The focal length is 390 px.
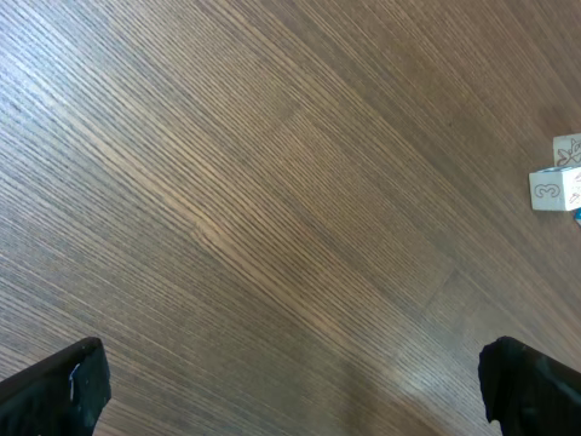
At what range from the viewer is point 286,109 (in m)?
0.237

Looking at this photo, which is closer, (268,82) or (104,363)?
(104,363)

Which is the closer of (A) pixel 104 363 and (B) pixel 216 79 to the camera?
(A) pixel 104 363

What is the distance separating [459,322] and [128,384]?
22.8cm

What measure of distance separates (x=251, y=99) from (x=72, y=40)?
0.307 feet

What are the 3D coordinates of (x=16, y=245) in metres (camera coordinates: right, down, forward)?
(-0.133, 0.013, 0.193)

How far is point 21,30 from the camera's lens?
0.190 m

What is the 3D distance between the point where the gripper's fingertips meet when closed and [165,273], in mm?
141

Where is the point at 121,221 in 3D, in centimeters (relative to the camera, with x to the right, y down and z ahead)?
(-8.8, 0.2, 20.8)

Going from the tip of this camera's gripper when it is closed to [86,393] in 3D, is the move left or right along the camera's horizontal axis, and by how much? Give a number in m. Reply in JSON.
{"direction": "left", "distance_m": 0.047}

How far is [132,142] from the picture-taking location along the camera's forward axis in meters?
0.209

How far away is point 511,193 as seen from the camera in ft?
0.995

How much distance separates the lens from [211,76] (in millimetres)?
221

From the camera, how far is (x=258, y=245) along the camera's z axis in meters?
0.234

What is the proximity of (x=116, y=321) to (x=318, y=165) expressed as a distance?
0.145 metres

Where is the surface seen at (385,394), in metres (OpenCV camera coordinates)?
(0.066, 0.123, 0.271)

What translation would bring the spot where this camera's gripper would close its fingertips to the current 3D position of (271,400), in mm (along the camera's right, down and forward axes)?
(-13, 78, 146)

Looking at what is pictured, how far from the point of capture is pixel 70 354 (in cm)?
8.3

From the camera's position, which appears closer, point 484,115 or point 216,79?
point 216,79

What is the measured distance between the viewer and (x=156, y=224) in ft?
0.703

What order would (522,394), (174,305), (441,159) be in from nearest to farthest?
(522,394)
(174,305)
(441,159)

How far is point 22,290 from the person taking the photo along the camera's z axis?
19.4 cm

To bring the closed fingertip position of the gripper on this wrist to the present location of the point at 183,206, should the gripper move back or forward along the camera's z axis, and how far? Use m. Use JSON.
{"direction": "forward", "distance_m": 0.124}

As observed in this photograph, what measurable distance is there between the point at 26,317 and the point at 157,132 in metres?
0.113

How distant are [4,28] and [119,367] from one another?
0.176m

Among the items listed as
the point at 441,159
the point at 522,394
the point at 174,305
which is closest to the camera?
the point at 522,394
